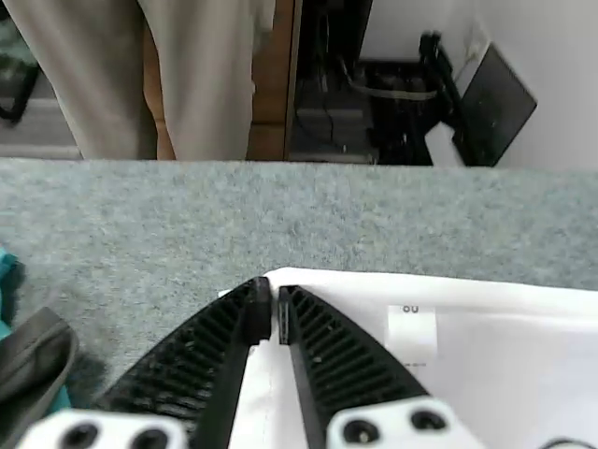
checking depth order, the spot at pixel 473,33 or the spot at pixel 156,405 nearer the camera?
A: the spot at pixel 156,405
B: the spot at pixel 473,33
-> A
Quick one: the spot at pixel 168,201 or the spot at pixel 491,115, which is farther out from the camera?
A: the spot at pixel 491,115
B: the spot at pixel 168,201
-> A
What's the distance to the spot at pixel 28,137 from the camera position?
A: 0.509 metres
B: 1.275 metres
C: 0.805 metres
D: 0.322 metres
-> B
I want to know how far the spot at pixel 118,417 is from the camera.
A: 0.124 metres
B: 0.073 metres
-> B
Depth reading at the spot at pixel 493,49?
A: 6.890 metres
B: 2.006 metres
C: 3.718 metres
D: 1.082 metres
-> D
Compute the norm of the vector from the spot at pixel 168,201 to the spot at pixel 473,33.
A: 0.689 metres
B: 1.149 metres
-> B
